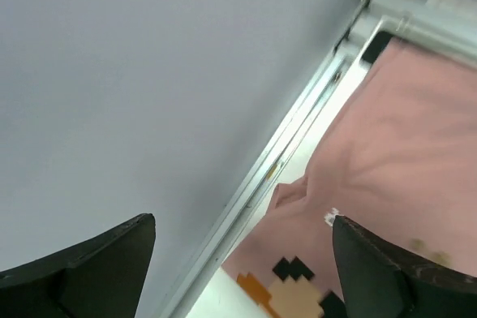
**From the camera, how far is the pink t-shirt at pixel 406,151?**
24.3 centimeters

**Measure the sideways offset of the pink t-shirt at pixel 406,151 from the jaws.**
right: 12.2 centimeters

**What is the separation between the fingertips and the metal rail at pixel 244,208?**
15.3 centimeters

